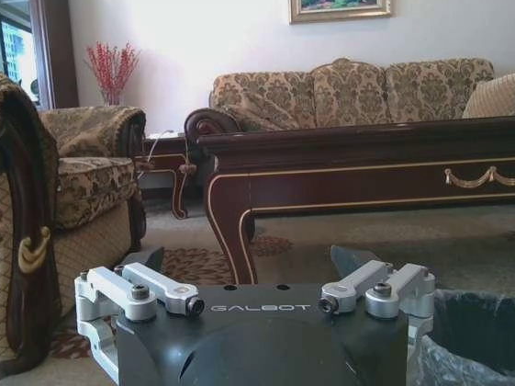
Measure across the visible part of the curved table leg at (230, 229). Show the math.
True size ~ 9.7 cm
Edges: (214, 231), (250, 227)
Apparent size = sqrt((250 - 214)**2 + (231 - 227)**2) = 36 px
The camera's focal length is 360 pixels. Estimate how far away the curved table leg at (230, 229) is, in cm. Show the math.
Distance from the camera = focal length * true size / apparent size = 360 * 9.7 / 36 = 97.0 cm
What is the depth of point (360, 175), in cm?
92.4
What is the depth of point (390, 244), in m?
1.55
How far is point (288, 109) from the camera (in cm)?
264.0
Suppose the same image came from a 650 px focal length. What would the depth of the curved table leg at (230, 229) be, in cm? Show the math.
Distance from the camera = focal length * true size / apparent size = 650 * 9.7 / 36 = 175.1 cm
